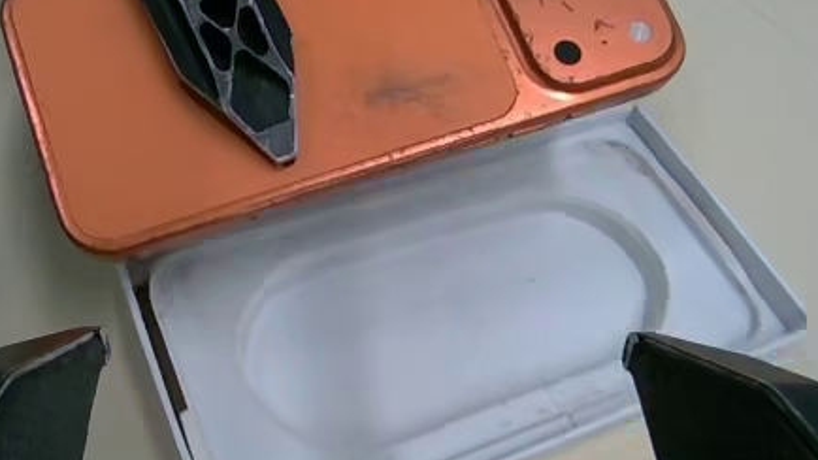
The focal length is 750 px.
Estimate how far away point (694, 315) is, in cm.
21.3
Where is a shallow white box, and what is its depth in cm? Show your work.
Pixel: (364, 351)
Edge pixels: (171, 423), (734, 222)
Size in the image = √((734 - 171)² + (423 - 222)²) = 598 px
Physical size ≈ 17.9 cm
Distance = focal length × physical size / size in the image = 750 × 17.9 / 598 = 22.4 cm
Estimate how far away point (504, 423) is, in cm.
19.7
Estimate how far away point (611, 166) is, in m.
0.241
